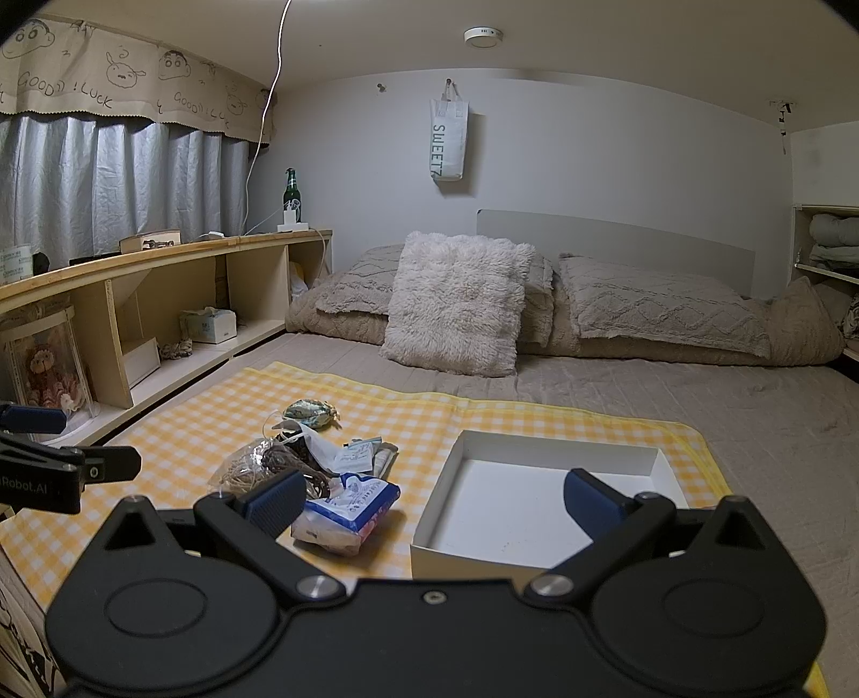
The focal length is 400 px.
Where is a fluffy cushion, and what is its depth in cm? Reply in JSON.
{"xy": [457, 301], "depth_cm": 97.4}
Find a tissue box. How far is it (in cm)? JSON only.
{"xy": [210, 326], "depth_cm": 95.6}
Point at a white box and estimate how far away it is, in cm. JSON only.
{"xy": [141, 360], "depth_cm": 71.2}
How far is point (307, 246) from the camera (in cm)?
143.2
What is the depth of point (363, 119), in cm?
128.1
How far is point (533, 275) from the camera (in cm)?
117.7
